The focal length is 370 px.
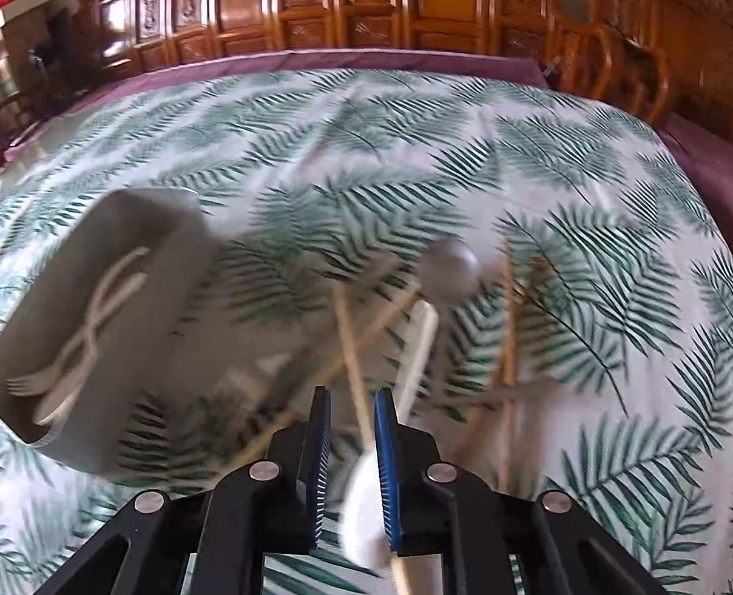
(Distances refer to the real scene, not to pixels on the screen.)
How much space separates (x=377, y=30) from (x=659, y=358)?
3.930ft

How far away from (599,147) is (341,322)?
1.330 feet

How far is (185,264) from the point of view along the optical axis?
0.770 feet

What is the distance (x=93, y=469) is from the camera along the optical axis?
16.6 cm

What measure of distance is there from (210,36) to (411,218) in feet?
4.46

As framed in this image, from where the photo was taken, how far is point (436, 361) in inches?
8.51

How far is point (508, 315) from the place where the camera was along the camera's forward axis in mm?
234

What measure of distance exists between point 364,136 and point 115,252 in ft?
0.92

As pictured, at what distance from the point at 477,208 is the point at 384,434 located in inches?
9.82

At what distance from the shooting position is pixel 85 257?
0.827 feet

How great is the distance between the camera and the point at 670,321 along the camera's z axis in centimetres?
22.3

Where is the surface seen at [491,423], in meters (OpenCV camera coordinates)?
(0.069, 0.069, 0.190)

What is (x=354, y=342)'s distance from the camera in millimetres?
226

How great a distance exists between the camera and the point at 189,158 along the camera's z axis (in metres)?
0.39

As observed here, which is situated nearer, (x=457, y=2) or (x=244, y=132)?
(x=244, y=132)

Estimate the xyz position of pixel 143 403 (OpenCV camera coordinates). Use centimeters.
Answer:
(-14.2, 6.7, 20.2)

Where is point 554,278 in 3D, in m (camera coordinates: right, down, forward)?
(0.140, -0.015, 0.253)

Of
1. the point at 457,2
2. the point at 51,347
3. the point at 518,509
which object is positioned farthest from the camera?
the point at 457,2

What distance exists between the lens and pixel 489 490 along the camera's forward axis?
0.239 ft

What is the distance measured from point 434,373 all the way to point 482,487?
137 mm

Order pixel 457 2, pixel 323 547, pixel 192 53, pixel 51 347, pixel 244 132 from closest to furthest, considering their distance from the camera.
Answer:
pixel 323 547, pixel 51 347, pixel 244 132, pixel 457 2, pixel 192 53

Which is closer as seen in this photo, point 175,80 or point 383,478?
point 383,478

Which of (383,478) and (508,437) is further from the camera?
(508,437)
